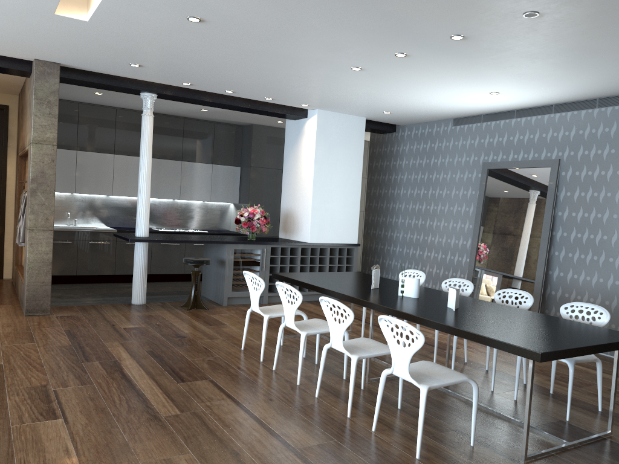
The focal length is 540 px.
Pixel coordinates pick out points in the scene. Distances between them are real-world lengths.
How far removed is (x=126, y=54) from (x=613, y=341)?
524 centimetres

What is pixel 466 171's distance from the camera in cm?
802

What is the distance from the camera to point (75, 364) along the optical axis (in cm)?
466

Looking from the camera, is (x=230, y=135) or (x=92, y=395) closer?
(x=92, y=395)

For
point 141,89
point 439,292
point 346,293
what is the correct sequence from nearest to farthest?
point 346,293 → point 439,292 → point 141,89

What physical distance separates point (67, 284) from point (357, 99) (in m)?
5.42

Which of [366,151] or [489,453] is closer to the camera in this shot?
[489,453]

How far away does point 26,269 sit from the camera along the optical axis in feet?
20.7

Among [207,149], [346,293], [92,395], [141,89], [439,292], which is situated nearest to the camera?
[92,395]

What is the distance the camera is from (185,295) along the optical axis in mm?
8355

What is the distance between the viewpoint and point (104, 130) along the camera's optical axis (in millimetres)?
9148

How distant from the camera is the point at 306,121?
8470mm

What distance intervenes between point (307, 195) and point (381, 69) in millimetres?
3042

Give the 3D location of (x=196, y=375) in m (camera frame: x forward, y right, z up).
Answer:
(4.57, -0.97, -1.22)

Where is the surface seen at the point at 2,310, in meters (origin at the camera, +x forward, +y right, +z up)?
(6.51, -3.73, -0.96)

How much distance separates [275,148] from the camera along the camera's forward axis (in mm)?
10408

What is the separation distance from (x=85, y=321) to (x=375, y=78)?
437cm

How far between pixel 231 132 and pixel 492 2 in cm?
719

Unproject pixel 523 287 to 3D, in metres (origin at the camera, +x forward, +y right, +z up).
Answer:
(6.94, 2.77, -0.72)

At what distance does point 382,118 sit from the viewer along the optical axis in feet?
28.6

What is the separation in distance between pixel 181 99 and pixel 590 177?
17.9 ft

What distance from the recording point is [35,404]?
3.74 m
